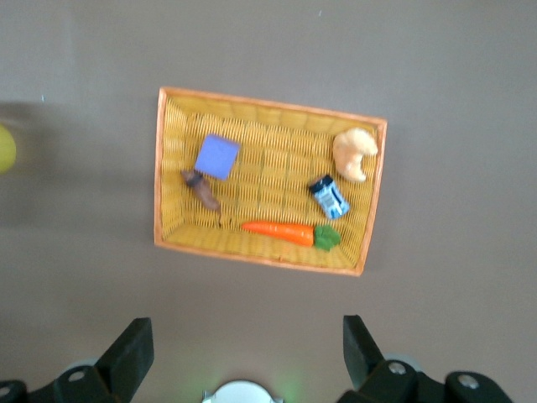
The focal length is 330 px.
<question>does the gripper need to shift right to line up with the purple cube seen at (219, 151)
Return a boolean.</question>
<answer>False</answer>
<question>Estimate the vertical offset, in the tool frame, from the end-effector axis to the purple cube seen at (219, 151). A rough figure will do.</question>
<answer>I'd say 10 centimetres up.</answer>
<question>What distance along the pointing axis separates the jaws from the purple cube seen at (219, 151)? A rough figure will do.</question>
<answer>The purple cube seen at (219, 151) is 41 centimetres ahead.</answer>
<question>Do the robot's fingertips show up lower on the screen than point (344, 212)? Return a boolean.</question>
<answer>True.</answer>
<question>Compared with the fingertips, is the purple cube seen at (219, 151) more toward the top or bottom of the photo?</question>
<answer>The purple cube seen at (219, 151) is nearer the top of the photo than the fingertips.</answer>
